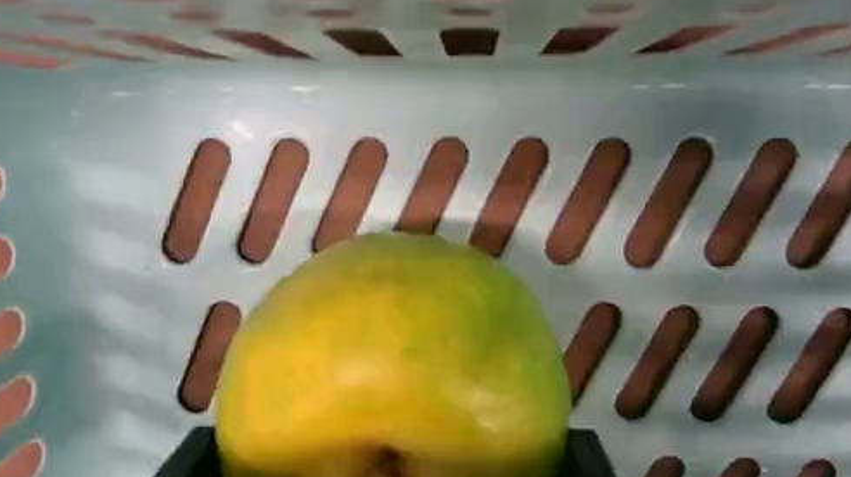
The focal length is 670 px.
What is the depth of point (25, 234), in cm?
17.6
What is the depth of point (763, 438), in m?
0.195
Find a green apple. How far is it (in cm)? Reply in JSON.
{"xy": [393, 413], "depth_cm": 12.0}
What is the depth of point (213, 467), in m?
0.135
